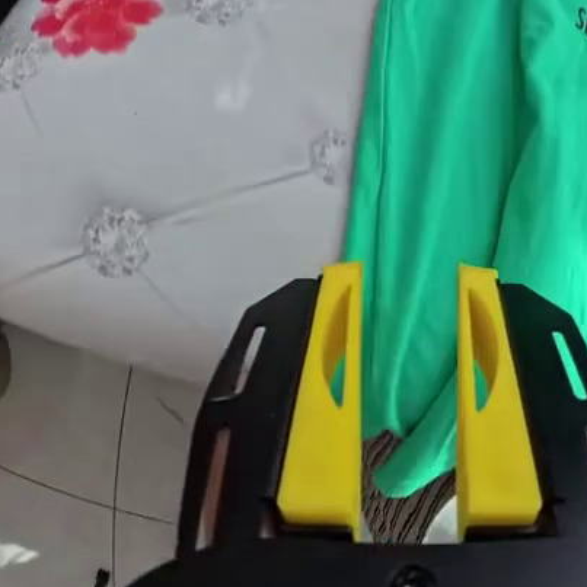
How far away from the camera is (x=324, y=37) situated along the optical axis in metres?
0.222

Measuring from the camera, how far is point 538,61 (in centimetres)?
22.7

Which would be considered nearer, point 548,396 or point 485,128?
point 548,396

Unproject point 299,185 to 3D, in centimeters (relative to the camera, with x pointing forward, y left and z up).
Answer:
(21.6, -0.2, 5.7)

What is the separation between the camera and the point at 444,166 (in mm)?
220

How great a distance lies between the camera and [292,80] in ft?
0.719

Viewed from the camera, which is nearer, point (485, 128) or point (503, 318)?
point (503, 318)

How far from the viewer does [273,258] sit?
214 mm

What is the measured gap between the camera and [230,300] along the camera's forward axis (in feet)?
0.697

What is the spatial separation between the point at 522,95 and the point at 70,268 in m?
0.296

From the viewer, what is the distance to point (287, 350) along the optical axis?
0.307 feet

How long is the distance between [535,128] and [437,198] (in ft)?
0.299

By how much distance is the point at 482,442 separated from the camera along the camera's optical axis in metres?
0.067

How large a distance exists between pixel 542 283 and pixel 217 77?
0.225m

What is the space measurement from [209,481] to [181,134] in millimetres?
184

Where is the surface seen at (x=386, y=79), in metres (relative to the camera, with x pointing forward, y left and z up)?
(0.217, -0.049, 0.127)

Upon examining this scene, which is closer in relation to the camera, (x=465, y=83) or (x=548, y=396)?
(x=548, y=396)

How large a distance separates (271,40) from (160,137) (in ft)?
0.283

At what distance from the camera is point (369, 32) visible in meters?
0.226

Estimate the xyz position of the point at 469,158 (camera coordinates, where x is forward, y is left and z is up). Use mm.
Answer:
(223, -104, 83)

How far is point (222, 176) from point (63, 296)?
0.106 metres
